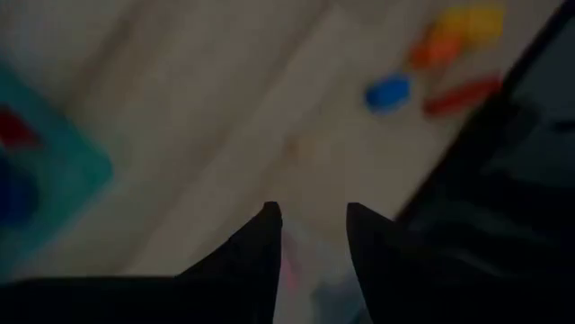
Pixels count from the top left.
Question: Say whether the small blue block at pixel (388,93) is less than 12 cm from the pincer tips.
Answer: no

